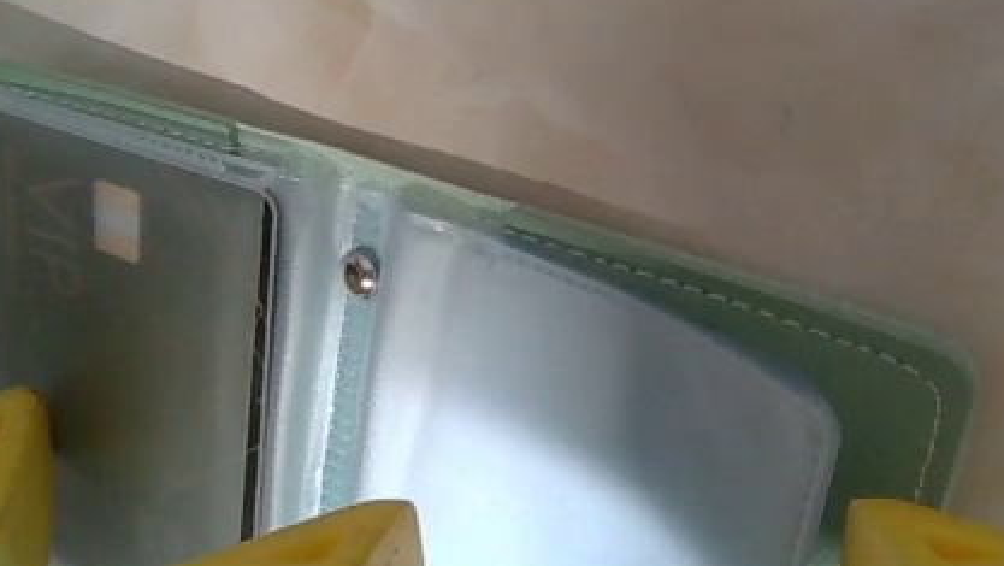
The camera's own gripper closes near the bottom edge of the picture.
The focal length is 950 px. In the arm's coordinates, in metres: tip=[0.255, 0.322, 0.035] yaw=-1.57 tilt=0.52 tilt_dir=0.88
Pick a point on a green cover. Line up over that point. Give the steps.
Green cover: at (896, 384)
Spot straight below the gripper: (696, 473)
Error right in the picture ~ 0.022 m
Error up in the picture ~ 0.012 m
Picture right, in the arm's axes = (cos(yaw), sin(yaw)) = (cos(-1.57), sin(-1.57)) = (0.001, -1.000)
Picture up, in the arm's axes = (-sin(yaw), cos(yaw)) = (1.000, 0.001)
Move = error right * picture right + error up * picture up = 0.022 * (0.001, -1.000) + 0.012 * (1.000, 0.001) = (0.012, -0.022) m
Target = tip + move = (0.255, 0.322) + (0.012, -0.022) = (0.267, 0.300) m
Length of the move = sqrt(0.012**2 + (-0.022)**2) = 0.025 m
Lined up to begin with (within 0.02 m)? 0.025 >= 0.02, so no
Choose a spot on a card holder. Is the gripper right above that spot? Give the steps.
Card holder: at (403, 268)
Spot straight below the gripper: (696, 473)
Error right in the picture ~ -0.040 m
Error up in the picture ~ 0.021 m
Picture right, in the arm's axes = (cos(yaw), sin(yaw)) = (cos(-1.57), sin(-1.57)) = (0.001, -1.000)
Picture up, in the arm's axes = (-sin(yaw), cos(yaw)) = (1.000, 0.001)
Move = error right * picture right + error up * picture up = -0.040 * (0.001, -1.000) + 0.021 * (1.000, 0.001) = (0.021, 0.040) m
Target = tip + move = (0.255, 0.322) + (0.021, 0.040) = (0.276, 0.362) m
Length of the move = sqrt(0.021**2 + 0.040**2) = 0.045 m
Lined up (within 0.02 m)? 0.045 >= 0.02, so no
